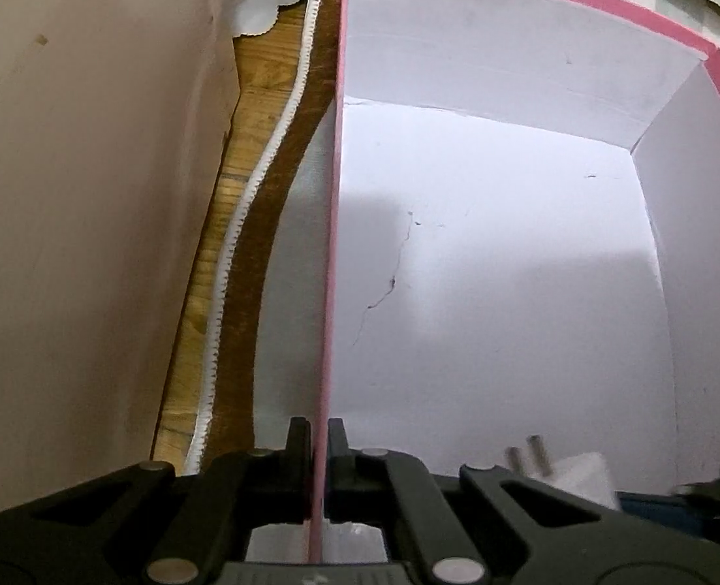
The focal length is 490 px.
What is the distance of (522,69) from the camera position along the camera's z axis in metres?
0.233

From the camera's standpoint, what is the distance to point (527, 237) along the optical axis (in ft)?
0.841

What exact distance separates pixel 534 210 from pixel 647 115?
0.333 ft

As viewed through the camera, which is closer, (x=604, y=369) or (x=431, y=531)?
(x=431, y=531)

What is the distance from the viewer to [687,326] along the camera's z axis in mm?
233

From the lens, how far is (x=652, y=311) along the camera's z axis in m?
0.252

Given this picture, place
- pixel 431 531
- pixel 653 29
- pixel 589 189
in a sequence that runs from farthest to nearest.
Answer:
pixel 589 189, pixel 653 29, pixel 431 531

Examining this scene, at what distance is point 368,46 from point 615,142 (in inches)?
6.60

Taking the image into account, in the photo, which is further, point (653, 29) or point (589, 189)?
point (589, 189)

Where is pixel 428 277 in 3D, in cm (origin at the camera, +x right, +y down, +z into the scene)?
(3.5, -0.8, 24.5)

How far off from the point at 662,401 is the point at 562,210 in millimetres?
124

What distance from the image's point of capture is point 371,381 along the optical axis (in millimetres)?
227

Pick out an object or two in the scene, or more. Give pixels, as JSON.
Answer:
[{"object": "white zipper strip", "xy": [229, 236]}, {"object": "adapter", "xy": [576, 474]}]

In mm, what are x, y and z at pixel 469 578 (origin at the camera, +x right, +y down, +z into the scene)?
(16, 39, 58)

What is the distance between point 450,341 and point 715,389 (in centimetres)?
15.2

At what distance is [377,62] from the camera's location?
0.777ft

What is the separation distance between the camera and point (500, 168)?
0.866 ft

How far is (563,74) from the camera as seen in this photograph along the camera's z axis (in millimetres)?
233
